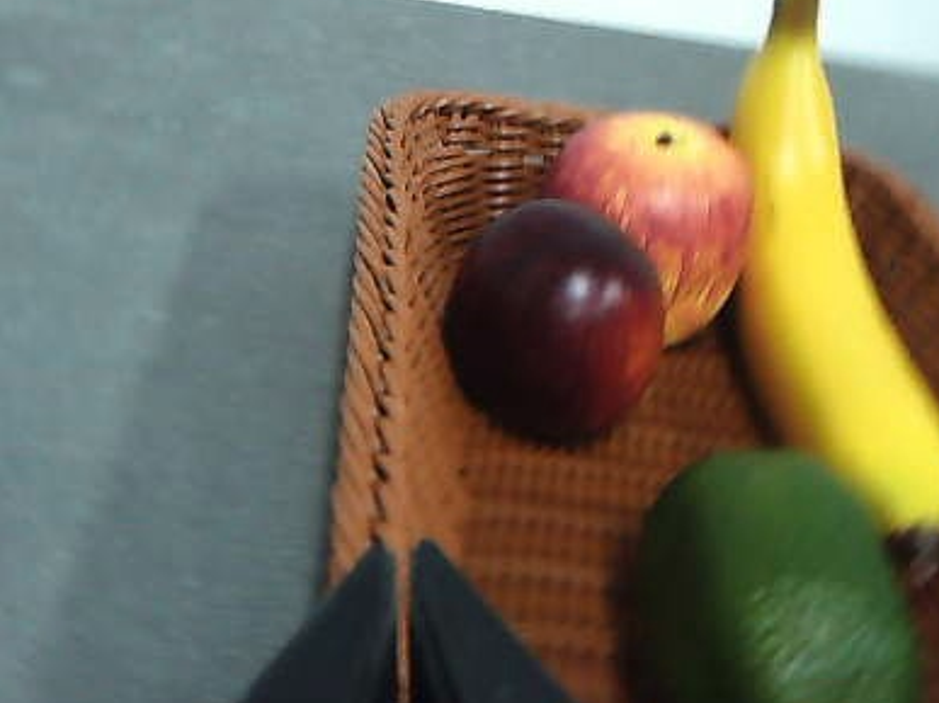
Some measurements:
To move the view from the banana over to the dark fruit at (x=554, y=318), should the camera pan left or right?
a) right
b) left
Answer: b) left
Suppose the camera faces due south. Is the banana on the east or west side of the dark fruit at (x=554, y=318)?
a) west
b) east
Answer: a) west
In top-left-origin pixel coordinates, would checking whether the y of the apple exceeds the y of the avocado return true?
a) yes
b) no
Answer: b) no
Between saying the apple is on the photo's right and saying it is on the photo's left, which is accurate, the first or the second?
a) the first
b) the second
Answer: a) the first
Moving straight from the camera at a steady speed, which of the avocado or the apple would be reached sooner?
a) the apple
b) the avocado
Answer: b) the avocado
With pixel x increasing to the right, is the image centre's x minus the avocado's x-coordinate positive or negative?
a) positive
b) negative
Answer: b) negative
